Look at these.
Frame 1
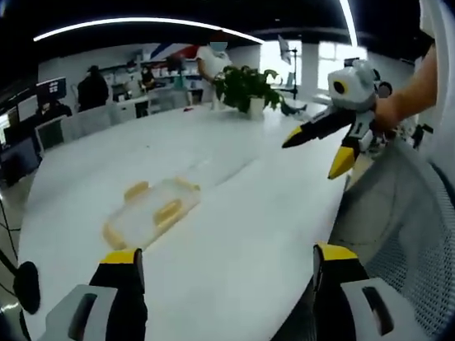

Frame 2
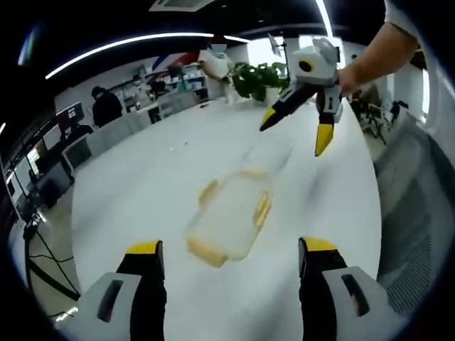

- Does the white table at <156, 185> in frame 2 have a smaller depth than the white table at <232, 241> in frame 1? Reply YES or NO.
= NO
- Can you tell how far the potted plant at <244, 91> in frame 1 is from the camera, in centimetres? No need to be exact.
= 80
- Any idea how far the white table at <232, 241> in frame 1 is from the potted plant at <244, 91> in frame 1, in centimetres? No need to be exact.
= 75
